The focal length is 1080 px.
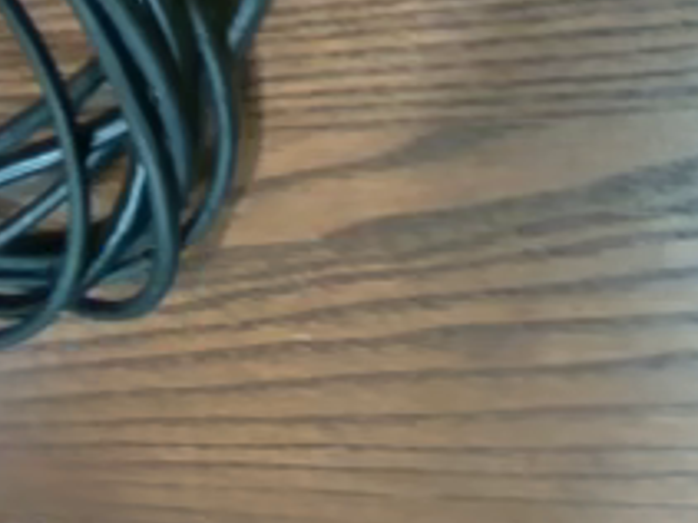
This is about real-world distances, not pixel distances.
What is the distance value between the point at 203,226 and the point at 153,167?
2.2 cm

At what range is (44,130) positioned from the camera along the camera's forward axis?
20.0 centimetres

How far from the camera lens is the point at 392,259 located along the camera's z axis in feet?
0.602

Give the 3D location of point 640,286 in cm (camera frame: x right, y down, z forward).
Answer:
(4.5, 0.4, 16.1)

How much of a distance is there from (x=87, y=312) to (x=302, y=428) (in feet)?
0.161

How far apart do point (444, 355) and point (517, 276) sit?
1.07 inches

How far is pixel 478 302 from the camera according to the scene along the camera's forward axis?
0.592ft

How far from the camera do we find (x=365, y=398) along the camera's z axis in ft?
0.695

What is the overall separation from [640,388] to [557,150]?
48mm

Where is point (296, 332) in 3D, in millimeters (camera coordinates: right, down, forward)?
(-9, 13, 209)

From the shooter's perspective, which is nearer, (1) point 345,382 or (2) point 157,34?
(2) point 157,34

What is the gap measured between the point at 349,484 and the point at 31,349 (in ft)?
0.263

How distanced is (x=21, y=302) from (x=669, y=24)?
0.472 ft

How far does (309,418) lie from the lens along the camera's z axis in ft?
0.740

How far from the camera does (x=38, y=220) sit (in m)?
0.193

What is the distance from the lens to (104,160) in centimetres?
18.3

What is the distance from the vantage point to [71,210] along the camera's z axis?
17.9cm

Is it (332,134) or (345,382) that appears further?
(345,382)

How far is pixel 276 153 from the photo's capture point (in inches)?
7.10

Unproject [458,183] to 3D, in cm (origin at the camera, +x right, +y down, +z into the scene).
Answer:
(1.7, -1.2, 16.5)
